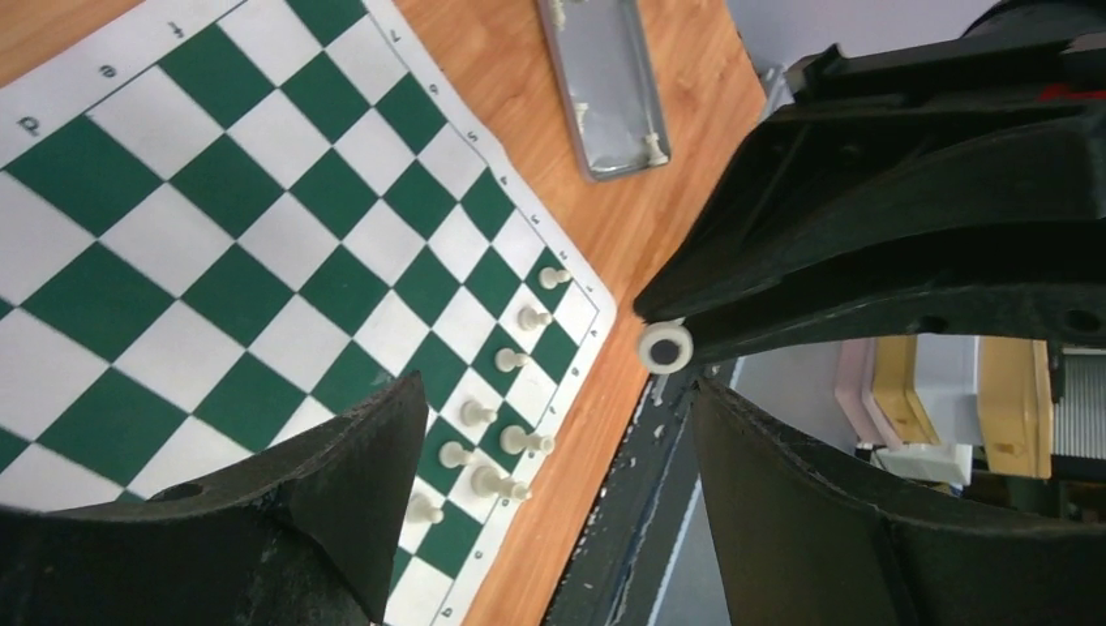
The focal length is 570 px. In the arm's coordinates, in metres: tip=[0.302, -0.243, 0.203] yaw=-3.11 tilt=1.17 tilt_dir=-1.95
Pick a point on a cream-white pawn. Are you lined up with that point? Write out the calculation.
Cream-white pawn: at (428, 514)
Where the gripper would land if lowered vertically: (300, 379)
Error right in the image ≈ 0.073 m
Error up in the image ≈ -0.076 m
Image right, in the arm's axes = (cos(yaw), sin(yaw)) = (cos(-3.11), sin(-3.11)) = (-1.000, -0.032)
Image up, in the arm's axes = (-sin(yaw), cos(yaw)) = (0.032, -1.000)
Move = error right · image right + error up · image up = 0.073 · (-1.000, -0.032) + (-0.076) · (0.032, -1.000) = (-0.075, 0.074) m
Target = tip + move = (0.302, -0.243) + (-0.075, 0.074) = (0.227, -0.169) m
Length of the move = √((-0.075)² + 0.074²) = 0.105 m
Lined up (within 0.02 m)? 0.105 ≥ 0.02, so no
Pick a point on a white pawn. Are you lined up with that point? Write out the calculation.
White pawn: at (517, 442)
Where the gripper would land if lowered vertically: (300, 379)
Error right in the image ≈ 0.138 m
Error up in the image ≈ -0.040 m
Image right, in the arm's axes = (cos(yaw), sin(yaw)) = (cos(-3.11), sin(-3.11)) = (-1.000, -0.032)
Image up, in the arm's axes = (-sin(yaw), cos(yaw)) = (0.032, -1.000)
Move = error right · image right + error up · image up = 0.138 · (-1.000, -0.032) + (-0.040) · (0.032, -1.000) = (-0.139, 0.036) m
Target = tip + move = (0.302, -0.243) + (-0.139, 0.036) = (0.163, -0.207) m
Length of the move = √((-0.139)² + 0.036²) = 0.144 m
Lined up (within 0.02 m)? 0.144 ≥ 0.02, so no
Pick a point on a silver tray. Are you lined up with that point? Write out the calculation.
Silver tray: at (592, 26)
Where the gripper would land if lowered vertically: (300, 379)
Error right in the image ≈ 0.213 m
Error up in the image ≈ 0.291 m
Image right, in the arm's axes = (cos(yaw), sin(yaw)) = (cos(-3.11), sin(-3.11)) = (-1.000, -0.032)
Image up, in the arm's axes = (-sin(yaw), cos(yaw)) = (0.032, -1.000)
Move = error right · image right + error up · image up = 0.213 · (-1.000, -0.032) + 0.291 · (0.032, -1.000) = (-0.204, -0.298) m
Target = tip + move = (0.302, -0.243) + (-0.204, -0.298) = (0.098, -0.541) m
Length of the move = √((-0.204)² + (-0.298)²) = 0.361 m
Lined up (within 0.02 m)? 0.361 ≥ 0.02, so no
